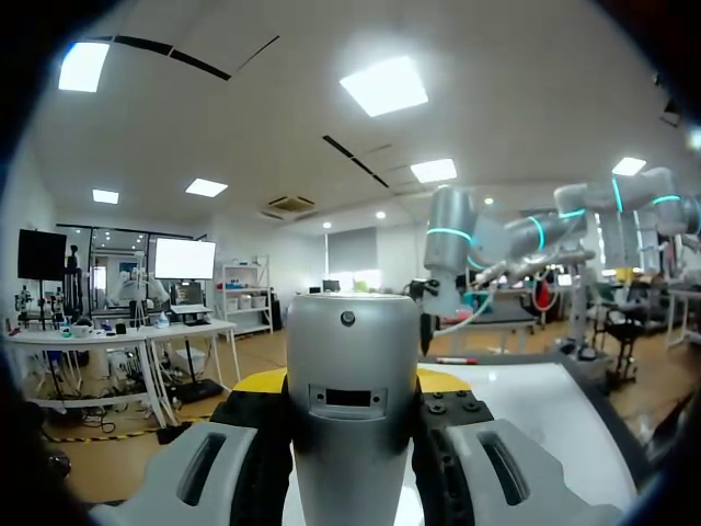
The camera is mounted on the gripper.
> How far away does the point at <422, 215> sit from the point where this was shot (m)? Reply in plain English.
The distance from the camera to the point at <422, 215> is 4.82 meters.
> Find the distance between the point at <275, 101> and the point at <200, 307>. I need it in m. Reply in plain English.
Taking depth into account, the point at <275, 101> and the point at <200, 307> are 1.99 meters apart.
> Tell me the distance from the viewpoint to the point at <165, 262>. I need it in m. Reply in plain English.
The point at <165, 262> appears at a camera distance of 1.52 meters.
> I want to know how far the point at <200, 307> is from the camera. I need it in m. Reply in plain English.
By my estimate, the point at <200, 307> is 1.77 meters from the camera.
